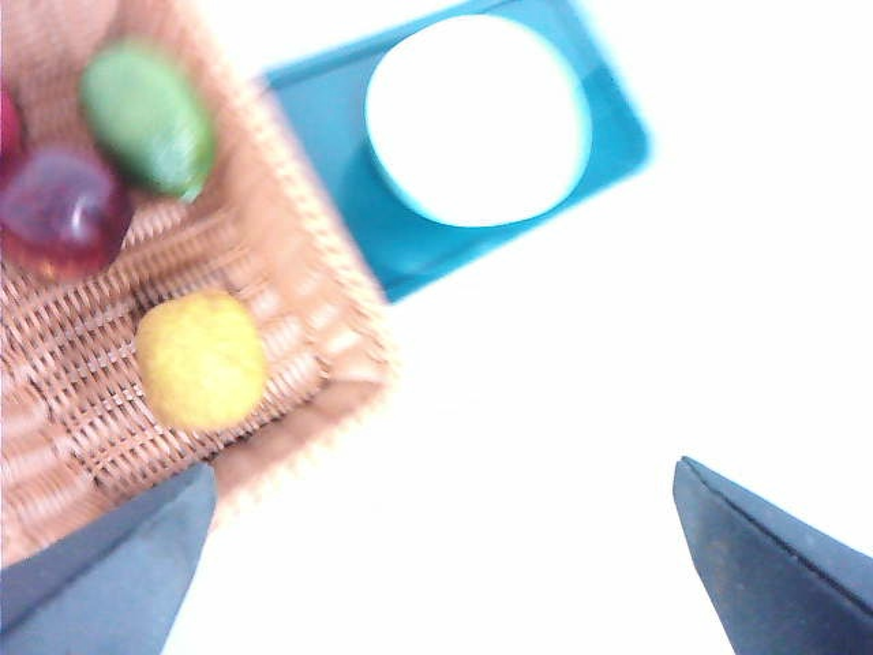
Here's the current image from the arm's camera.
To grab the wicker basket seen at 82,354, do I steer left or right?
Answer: left
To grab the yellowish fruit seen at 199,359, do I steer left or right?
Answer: left
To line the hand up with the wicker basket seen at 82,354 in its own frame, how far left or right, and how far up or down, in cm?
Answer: left by 19.4; down by 5.7
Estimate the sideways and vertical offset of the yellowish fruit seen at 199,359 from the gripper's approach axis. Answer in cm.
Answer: left by 11.8; down by 4.6
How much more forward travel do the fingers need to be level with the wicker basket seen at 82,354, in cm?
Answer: 19.9
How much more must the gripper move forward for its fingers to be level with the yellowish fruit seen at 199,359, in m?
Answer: 0.166
